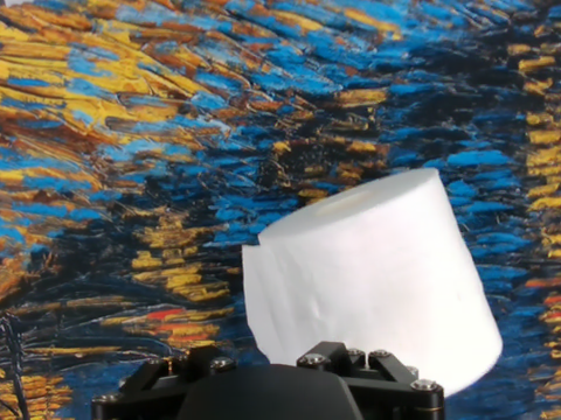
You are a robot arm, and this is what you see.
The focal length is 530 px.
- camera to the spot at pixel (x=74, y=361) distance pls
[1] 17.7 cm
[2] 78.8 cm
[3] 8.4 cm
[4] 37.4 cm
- 4
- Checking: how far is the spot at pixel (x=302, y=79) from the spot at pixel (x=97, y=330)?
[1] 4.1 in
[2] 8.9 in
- 2
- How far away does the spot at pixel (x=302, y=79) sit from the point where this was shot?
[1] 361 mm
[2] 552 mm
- 1
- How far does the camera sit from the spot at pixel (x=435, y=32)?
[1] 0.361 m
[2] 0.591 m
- 1
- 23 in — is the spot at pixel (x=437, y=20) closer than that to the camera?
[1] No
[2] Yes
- 2
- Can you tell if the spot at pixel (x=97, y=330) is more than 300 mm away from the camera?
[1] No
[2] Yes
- 2
